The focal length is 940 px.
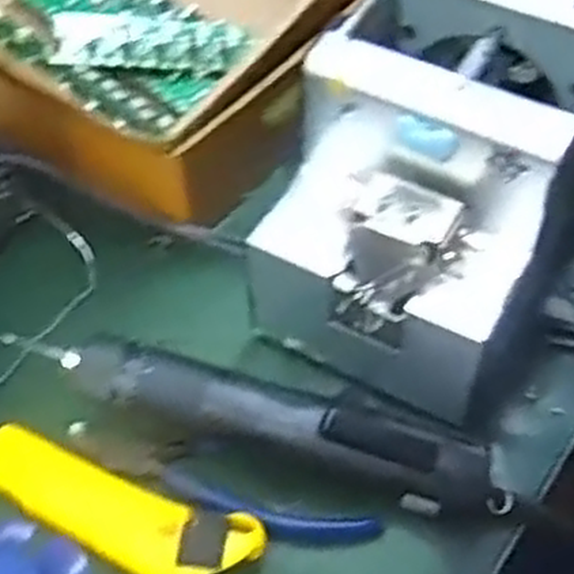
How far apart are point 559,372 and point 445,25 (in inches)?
7.34

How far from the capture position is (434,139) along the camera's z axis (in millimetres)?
406

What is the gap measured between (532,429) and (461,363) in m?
0.074

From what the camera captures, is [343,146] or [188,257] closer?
[343,146]

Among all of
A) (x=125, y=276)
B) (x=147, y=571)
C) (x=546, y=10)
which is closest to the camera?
(x=147, y=571)

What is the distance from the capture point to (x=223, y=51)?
1.836ft

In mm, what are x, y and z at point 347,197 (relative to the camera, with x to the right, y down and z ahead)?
(29, -42, 449)

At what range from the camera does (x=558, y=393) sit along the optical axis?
47.6 centimetres

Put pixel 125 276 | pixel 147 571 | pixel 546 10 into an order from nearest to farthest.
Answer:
pixel 147 571, pixel 546 10, pixel 125 276

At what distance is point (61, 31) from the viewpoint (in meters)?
0.549

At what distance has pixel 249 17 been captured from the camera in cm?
62.4

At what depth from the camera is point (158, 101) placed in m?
0.560

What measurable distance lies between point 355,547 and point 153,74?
300 millimetres

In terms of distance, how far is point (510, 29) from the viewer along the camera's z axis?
45.3 cm

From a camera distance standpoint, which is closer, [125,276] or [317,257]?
[317,257]

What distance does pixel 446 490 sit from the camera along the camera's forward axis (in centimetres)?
41.3

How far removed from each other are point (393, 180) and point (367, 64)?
0.176ft

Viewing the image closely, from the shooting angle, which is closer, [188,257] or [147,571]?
[147,571]

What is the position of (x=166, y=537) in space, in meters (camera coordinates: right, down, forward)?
(-0.053, 0.110, 0.407)

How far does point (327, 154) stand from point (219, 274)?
0.125 m

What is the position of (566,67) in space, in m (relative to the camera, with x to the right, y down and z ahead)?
(0.135, -0.106, 0.452)

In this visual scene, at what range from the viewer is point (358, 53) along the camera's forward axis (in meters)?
0.421

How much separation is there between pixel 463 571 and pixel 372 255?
0.490 feet
